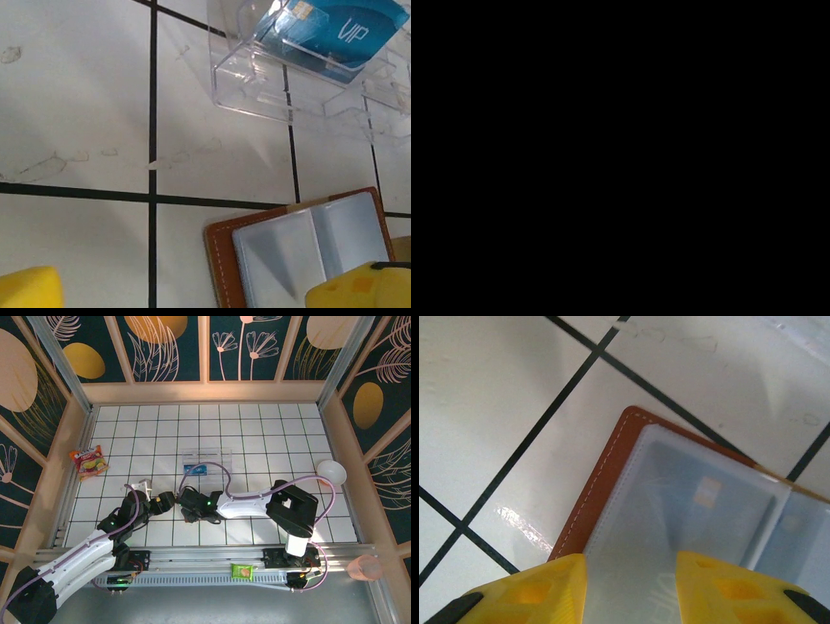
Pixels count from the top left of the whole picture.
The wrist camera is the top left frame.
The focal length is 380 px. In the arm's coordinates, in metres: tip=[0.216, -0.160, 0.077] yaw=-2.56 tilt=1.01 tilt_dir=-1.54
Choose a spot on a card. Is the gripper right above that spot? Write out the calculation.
Card: pixel (339, 16)
Going straight down, the gripper lands at: (99, 284)
Error right in the picture ~ 0.090 m
Error up in the picture ~ 0.133 m
Picture right, in the arm's axes = (cos(yaw), sin(yaw)) = (cos(-2.56), sin(-2.56)) = (-0.836, -0.549)
Picture up, in the arm's axes = (-sin(yaw), cos(yaw)) = (0.549, -0.836)
Move = error right * picture right + error up * picture up = 0.090 * (-0.836, -0.549) + 0.133 * (0.549, -0.836) = (-0.002, -0.161) m
New position = tip + move = (0.216, -0.160) + (-0.002, -0.161) = (0.214, -0.321) m
Length of the move = sqrt((-0.002)**2 + (-0.161)**2) = 0.161 m
Lined up (within 0.02 m)? 0.161 >= 0.02, so no
